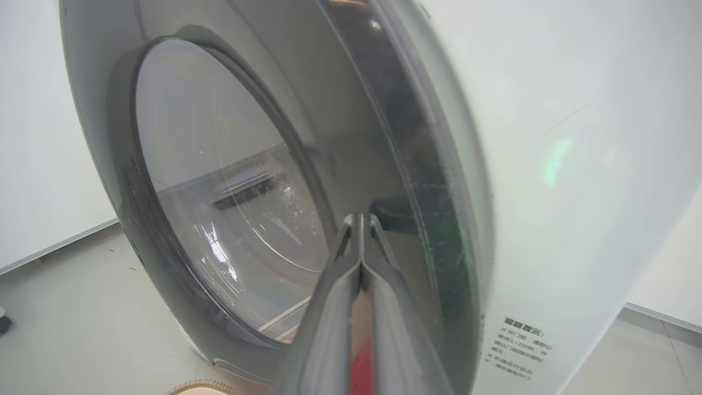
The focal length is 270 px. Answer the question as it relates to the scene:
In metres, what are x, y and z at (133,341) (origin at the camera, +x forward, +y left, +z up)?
(0.561, 0.464, -0.314)

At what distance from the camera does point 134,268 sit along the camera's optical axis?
737mm

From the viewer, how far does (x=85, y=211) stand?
807 millimetres

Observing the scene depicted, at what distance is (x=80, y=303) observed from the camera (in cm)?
62.0

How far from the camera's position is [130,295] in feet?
2.162

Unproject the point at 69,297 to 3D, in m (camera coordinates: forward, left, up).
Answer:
(0.629, 0.686, -0.251)

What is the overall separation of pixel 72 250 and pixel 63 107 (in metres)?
0.408

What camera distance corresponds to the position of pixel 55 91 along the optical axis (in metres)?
0.643

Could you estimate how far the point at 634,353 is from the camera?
62.7 centimetres

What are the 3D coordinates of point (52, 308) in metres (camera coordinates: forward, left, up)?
(0.594, 0.697, -0.266)

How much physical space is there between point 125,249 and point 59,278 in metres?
0.160

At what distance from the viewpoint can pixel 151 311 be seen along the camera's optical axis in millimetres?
629

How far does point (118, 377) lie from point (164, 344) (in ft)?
0.292

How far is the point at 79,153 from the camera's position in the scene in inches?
29.30

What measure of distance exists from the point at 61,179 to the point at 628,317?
1.539 meters

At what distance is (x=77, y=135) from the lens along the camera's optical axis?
71.6cm

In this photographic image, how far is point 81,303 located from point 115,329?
0.140m
